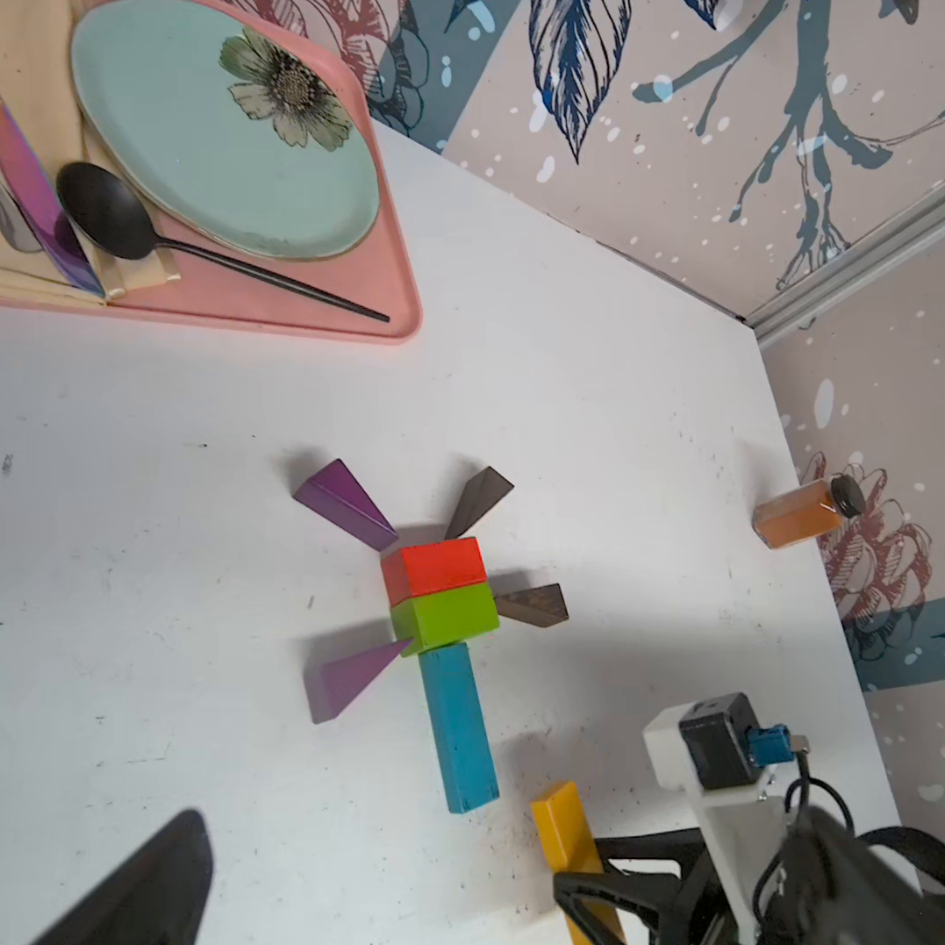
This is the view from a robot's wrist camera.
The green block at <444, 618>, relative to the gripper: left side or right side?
Left
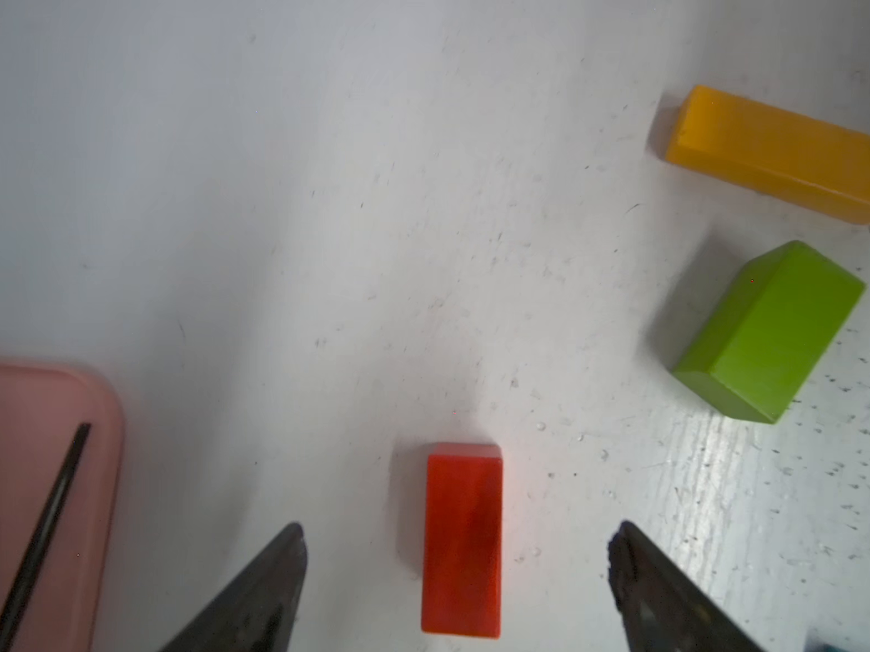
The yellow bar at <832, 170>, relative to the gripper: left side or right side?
Right
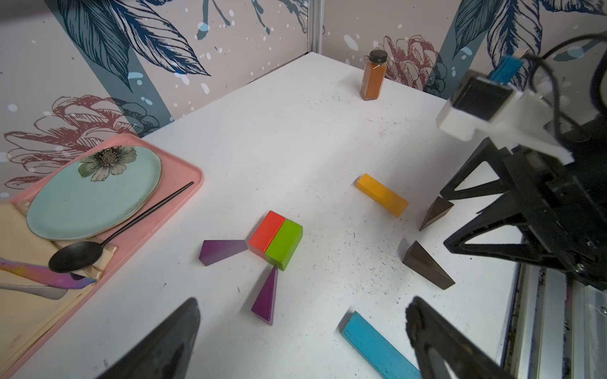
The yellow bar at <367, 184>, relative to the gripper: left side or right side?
Right
